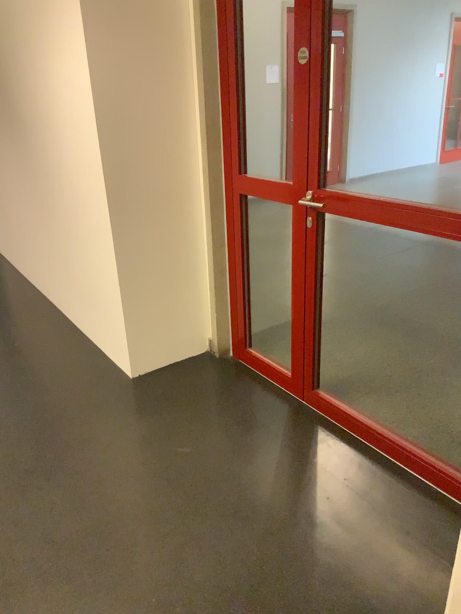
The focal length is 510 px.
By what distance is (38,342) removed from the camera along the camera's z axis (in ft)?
11.1

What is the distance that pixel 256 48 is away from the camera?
108 inches

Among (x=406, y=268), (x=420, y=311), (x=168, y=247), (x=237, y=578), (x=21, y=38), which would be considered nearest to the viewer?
(x=237, y=578)

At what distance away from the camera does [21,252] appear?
4.58m

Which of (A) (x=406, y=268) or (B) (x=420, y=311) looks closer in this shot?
(B) (x=420, y=311)

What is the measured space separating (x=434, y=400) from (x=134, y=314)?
162cm

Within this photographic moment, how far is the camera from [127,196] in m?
2.56

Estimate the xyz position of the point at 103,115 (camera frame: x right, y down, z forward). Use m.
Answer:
(-0.60, -0.88, 2.42)

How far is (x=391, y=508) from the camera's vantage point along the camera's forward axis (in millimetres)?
1932

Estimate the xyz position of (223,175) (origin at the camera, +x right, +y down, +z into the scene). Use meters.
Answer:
(-0.03, -0.64, 2.59)

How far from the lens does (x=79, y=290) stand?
10.6ft

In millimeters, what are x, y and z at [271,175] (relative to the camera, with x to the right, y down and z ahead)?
(248, -742, 3023)

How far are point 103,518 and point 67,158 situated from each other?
1.91 m

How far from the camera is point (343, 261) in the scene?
15.0 ft

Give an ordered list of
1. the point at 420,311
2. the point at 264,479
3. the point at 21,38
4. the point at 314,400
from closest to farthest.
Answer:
the point at 264,479 → the point at 314,400 → the point at 21,38 → the point at 420,311

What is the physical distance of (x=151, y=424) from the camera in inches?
98.2

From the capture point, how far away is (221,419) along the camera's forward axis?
251cm

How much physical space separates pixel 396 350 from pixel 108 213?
6.10 feet

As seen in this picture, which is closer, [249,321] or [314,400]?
[314,400]

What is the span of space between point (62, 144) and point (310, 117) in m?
1.49

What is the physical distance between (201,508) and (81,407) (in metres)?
0.98

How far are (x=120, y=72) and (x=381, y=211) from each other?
137 cm

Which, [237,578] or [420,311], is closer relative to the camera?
[237,578]
